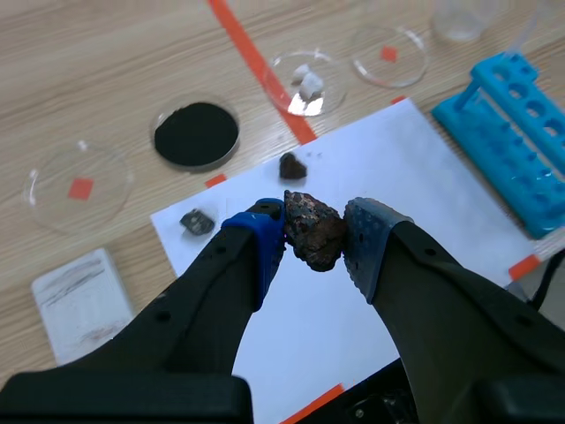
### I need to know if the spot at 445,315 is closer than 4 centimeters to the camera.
no

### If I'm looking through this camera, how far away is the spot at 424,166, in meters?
0.347 meters

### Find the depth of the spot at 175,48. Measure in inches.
15.4 inches

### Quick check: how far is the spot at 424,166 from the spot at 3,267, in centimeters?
39.3 centimeters

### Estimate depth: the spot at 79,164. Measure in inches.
13.0 inches

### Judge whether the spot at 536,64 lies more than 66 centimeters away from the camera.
no

